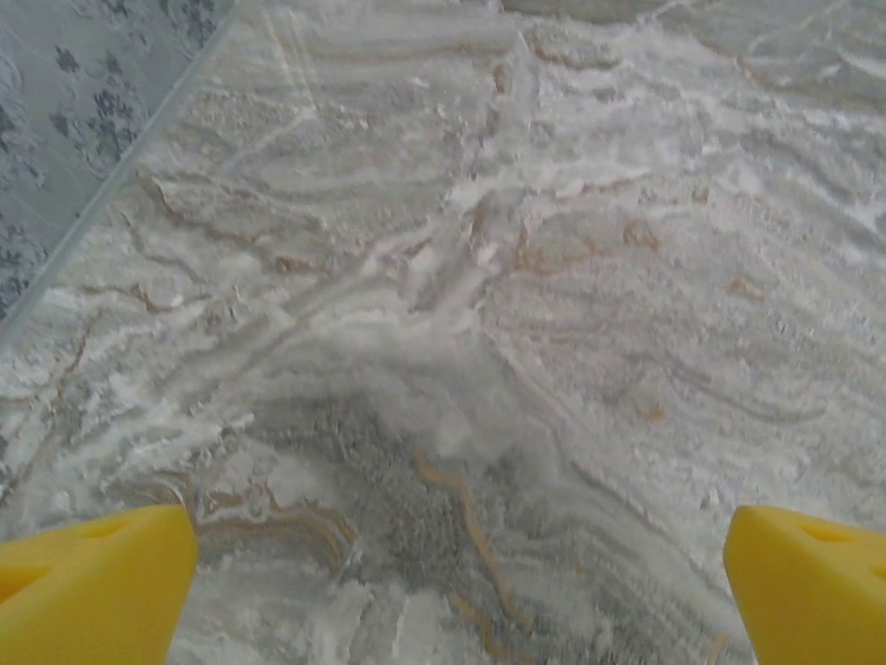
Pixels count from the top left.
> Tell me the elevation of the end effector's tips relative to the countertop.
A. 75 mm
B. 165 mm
A. 75 mm
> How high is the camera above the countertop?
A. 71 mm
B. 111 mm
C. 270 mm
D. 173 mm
D. 173 mm
